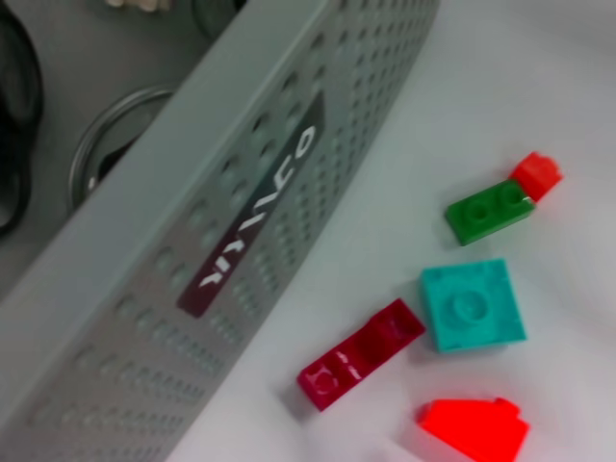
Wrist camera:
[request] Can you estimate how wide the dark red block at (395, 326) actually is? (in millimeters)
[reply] 14 millimeters.
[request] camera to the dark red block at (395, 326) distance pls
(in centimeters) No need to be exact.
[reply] 22 centimeters.
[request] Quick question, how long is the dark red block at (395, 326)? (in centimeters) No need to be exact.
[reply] 5 centimeters.
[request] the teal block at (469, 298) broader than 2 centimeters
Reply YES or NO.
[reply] YES.
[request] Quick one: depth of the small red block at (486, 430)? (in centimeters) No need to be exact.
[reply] 20 centimeters.
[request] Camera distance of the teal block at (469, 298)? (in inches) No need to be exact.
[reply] 9 inches.
